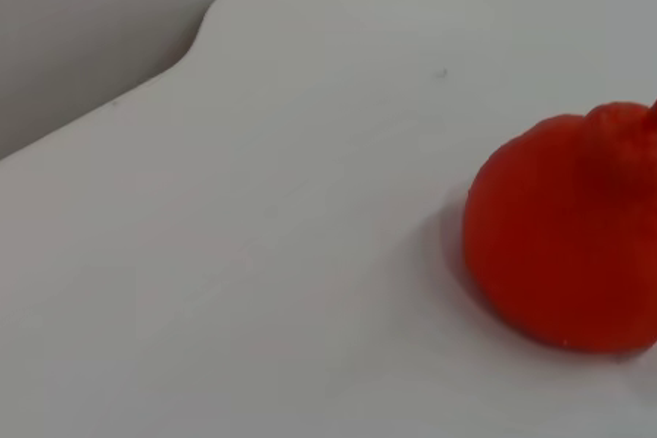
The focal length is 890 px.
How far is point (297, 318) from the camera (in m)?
0.300
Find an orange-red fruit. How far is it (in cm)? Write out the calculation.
Location: (594, 229)
Endpoints: (560, 115), (628, 352)
Apparent span = sqrt((628 - 560)^2 + (352 - 115)^2) = 247 px
Real span: about 8.0 cm
Depth = focal length * real span / apparent span = 890 * 8.0 / 247 = 28.8 cm
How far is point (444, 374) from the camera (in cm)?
29.3
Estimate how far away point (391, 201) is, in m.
0.336
